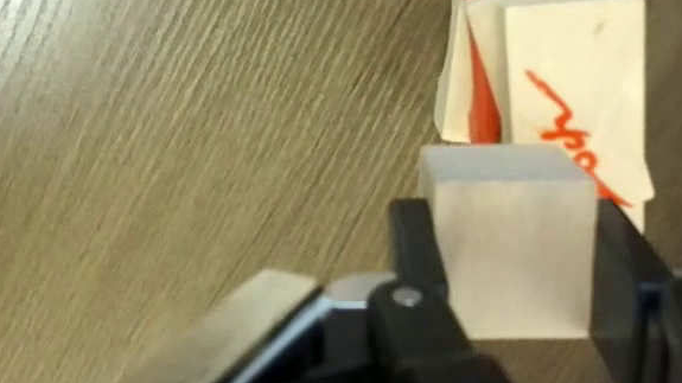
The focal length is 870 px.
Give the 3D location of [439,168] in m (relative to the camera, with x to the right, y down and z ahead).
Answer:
(0.019, -0.004, 0.167)

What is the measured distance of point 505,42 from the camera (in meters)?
0.192

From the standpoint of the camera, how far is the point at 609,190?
0.206m

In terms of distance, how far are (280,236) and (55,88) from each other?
0.319 feet

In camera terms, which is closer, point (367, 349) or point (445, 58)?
point (367, 349)

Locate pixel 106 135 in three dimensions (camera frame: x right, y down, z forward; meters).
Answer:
(-0.085, -0.020, 0.318)

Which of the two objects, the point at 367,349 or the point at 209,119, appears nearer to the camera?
the point at 367,349

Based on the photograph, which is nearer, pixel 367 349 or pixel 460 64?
pixel 367 349

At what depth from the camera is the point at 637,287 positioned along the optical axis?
0.444 ft

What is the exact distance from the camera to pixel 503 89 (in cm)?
20.0

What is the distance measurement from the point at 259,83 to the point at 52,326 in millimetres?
128

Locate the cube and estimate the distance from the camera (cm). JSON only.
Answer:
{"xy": [511, 259], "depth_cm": 16.4}

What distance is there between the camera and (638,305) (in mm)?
135

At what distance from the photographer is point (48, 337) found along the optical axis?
34.6 cm

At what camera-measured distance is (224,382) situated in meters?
0.108

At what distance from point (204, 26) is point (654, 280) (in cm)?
20.7

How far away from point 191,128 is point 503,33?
0.505ft

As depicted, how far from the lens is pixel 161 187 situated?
32.5cm
